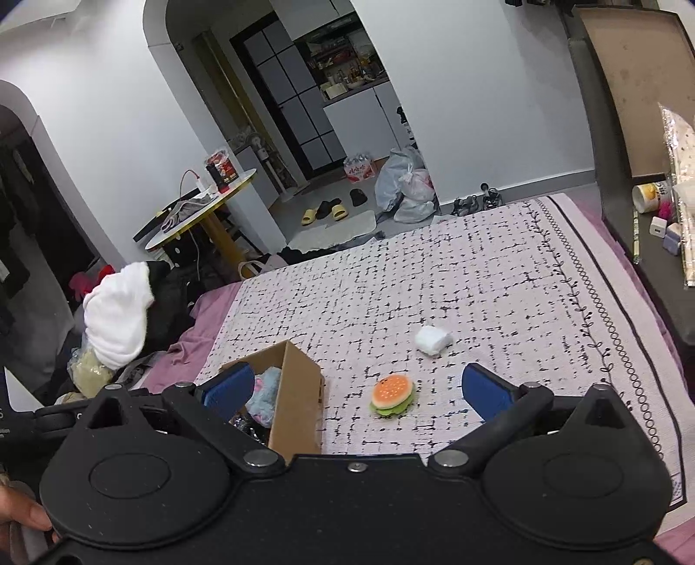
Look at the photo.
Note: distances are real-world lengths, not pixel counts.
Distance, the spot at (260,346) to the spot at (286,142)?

3.23 metres

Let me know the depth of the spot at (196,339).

0.83 metres

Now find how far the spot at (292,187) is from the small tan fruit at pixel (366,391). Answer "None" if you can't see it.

None

